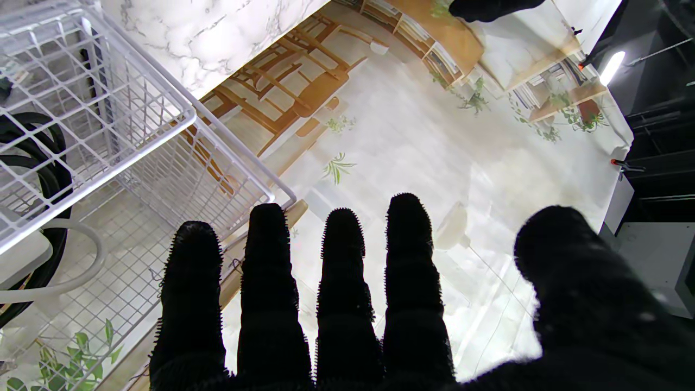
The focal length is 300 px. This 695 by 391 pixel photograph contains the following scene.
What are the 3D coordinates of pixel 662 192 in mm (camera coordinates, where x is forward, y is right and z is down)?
(2422, 2691, -52)

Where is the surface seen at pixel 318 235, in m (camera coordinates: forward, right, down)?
(0.625, -0.045, 0.078)

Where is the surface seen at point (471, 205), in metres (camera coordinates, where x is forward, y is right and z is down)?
(0.763, 0.339, 0.016)

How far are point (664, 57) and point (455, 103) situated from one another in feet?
15.086

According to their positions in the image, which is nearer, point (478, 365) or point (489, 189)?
point (478, 365)

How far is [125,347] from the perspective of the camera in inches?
19.78

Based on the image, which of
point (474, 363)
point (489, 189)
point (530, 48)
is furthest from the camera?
point (530, 48)

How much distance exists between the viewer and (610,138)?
1.118m

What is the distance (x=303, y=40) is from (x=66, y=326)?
2.563 ft

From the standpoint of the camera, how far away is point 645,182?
2446mm

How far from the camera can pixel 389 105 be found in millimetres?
764

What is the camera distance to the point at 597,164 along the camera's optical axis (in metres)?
1.053

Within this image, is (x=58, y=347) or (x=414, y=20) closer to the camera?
(x=58, y=347)

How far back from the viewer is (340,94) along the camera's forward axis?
0.732 m

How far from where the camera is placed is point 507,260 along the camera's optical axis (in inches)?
30.11

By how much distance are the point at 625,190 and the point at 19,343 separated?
11.764 ft

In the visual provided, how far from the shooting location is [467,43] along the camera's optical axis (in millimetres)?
937

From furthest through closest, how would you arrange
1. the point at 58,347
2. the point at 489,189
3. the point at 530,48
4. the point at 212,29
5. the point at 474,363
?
the point at 530,48 > the point at 489,189 > the point at 474,363 > the point at 58,347 > the point at 212,29

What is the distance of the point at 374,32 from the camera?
83.3cm

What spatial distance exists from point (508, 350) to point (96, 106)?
2.898 ft

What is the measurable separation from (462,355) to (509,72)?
0.914m

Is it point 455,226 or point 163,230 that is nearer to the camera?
point 163,230

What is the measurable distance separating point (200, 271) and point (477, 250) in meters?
0.755
